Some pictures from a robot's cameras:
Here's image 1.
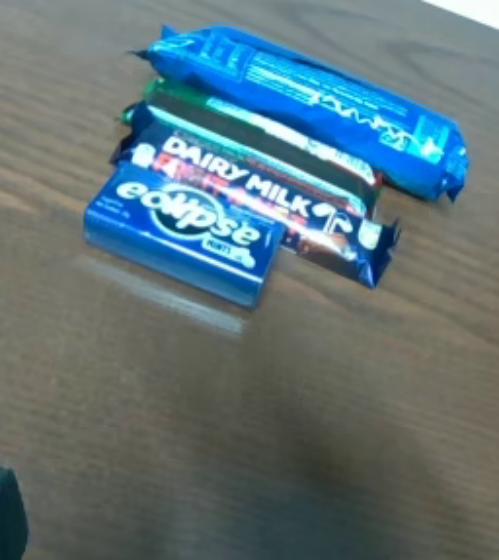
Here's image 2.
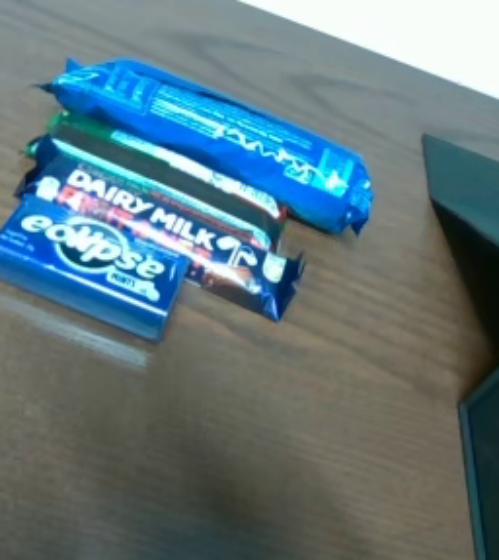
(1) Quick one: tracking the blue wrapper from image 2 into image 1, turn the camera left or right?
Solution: right
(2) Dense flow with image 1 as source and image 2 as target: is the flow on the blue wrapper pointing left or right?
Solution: left
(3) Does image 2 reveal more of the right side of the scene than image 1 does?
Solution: yes
